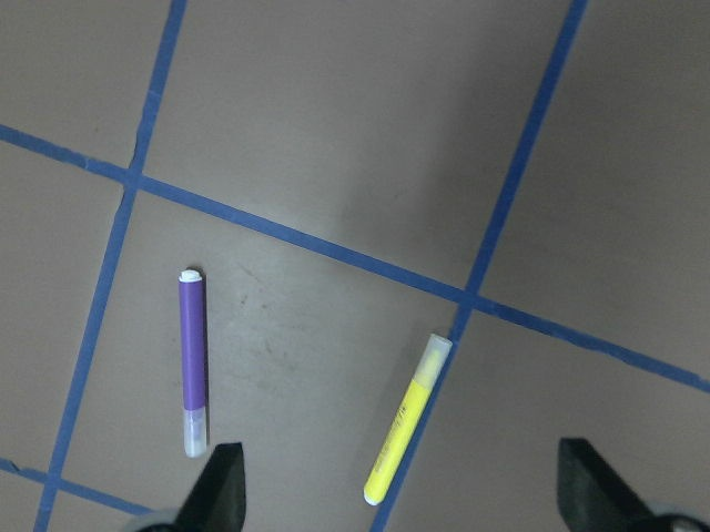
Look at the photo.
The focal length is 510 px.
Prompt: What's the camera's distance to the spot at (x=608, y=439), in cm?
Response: Roughly 38.0 cm from the viewpoint.

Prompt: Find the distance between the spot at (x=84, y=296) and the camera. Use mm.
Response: 362 mm from the camera.

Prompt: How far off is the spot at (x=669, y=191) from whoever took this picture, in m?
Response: About 0.346 m from the camera.

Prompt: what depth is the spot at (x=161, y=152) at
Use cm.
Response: Somewhere near 34.3 cm.

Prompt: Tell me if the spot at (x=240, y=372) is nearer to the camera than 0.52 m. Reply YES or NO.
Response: YES.

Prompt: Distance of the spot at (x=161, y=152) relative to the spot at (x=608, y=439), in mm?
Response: ~378 mm

